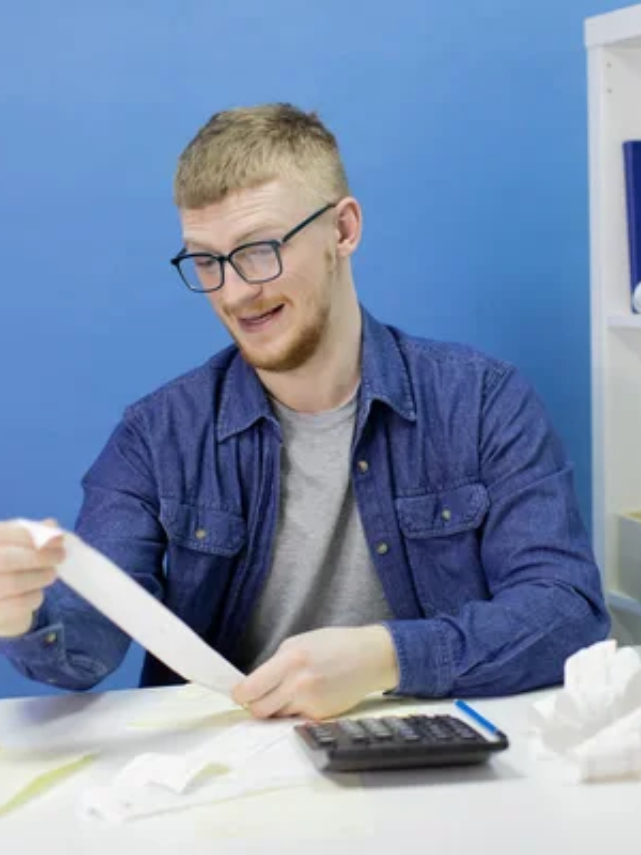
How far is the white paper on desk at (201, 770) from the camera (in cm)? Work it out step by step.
Edge pixels: (85, 797), (304, 750)
Real span across the view ≈ 19.4 cm
Span in the image = √((304 - 85)² + (797 - 750)²) = 224 px
Focal length ≈ 1610 px
Distance = focal length · real span / span in the image = 1610 · 19.4 / 224 = 139.4 cm
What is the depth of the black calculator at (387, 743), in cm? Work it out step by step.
Edge pixels: (304, 747), (501, 737)
Real span across the view ≈ 17.4 cm
Span in the image = √((501 - 304)² + (747 - 737)²) = 197 px
Distance = focal length · real span / span in the image = 1610 · 17.4 / 197 = 142.2 cm
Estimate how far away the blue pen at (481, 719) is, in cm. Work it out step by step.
Edge pixels: (455, 700), (502, 735)
Real span across the view ≈ 5.7 cm
Span in the image = √((502 - 455)² + (735 - 700)²) = 59 px
Distance = focal length · real span / span in the image = 1610 · 5.7 / 59 = 155.5 cm
